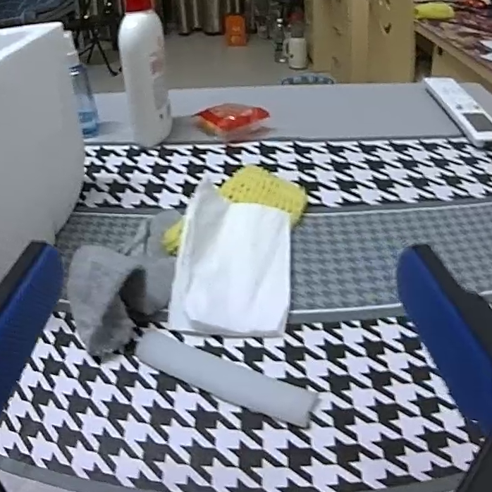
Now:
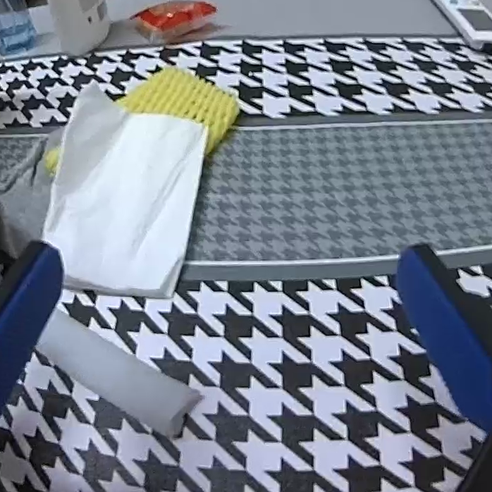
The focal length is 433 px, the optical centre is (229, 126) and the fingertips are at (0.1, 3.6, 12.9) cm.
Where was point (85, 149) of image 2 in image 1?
[205, 230]
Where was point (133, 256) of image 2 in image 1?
[251, 308]
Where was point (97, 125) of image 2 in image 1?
[212, 212]
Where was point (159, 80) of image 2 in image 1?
[244, 176]
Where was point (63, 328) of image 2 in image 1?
[200, 363]
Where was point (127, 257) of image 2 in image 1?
[246, 309]
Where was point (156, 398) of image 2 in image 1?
[288, 404]
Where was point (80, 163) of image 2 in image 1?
[202, 240]
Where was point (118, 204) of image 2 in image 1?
[234, 272]
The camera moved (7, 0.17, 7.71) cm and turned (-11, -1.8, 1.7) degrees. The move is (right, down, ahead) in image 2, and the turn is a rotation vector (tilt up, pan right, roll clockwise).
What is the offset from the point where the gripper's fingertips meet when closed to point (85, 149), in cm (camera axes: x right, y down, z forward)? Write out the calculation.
In image 1: (205, 230)
Lens distortion: small
With the camera's turn undone = (205, 230) rotated by (11, 1.8, -1.7) degrees = (221, 145)
Shift in x = 221 - 85 = 136 px
Pixels from centre = 221 - 229 = -8 px
Depth = (focal length * move right - pixels from centre * move ahead) / shift = (433 * 7 - (-8) * 7.71) / 136 = (3031 - (-61.68)) / 136 = 3092.68 / 136 = 22.7 cm
Right of the camera ≈ -7.8 cm
Down from the camera ≈ 1.3 cm
Offset = (right, down, depth) - fingertips = (-7.8, 1.3, 22.7) - (0.1, 3.6, 12.9) = (-7.9, -2.3, 9.8) cm
Between the fingers? no
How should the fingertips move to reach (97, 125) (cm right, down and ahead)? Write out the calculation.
In image 1: (212, 212)
Lens distortion: small
With the camera's turn undone = (212, 212) rotated by (11, 1.8, -1.7) degrees = (227, 128)
Shift in x = 227 - 97 = 130 px
Pixels from centre = 227 - 229 = -2 px
Depth = (focal length * move right - pixels from centre * move ahead) / shift = (433 * 7 - (-2) * 7.71) / 130 = (3031 - (-15.42)) / 130 = 3046.42 / 130 = 23.4 cm
Right of the camera ≈ -7.4 cm
Down from the camera ≈ 0.0 cm
Offset = (right, down, depth) - fingertips = (-7.4, 0.0, 23.4) - (0.1, 3.6, 12.9) = (-7.5, -3.6, 10.5) cm
Between the fingers? no
